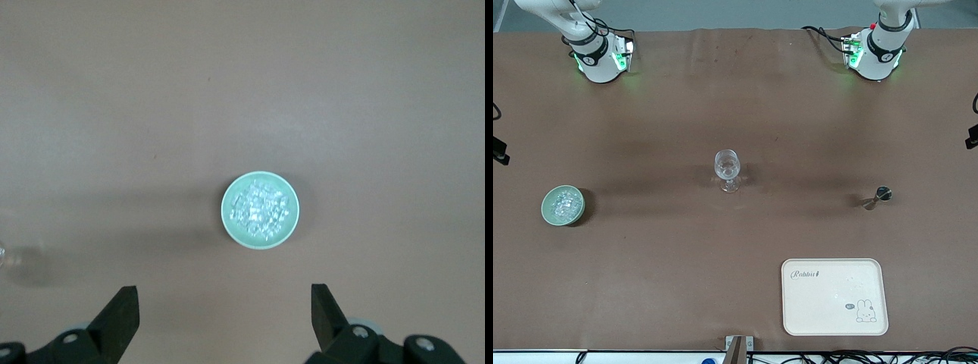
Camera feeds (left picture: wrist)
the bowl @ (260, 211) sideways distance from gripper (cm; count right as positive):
4.4
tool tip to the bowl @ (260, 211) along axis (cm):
37.0
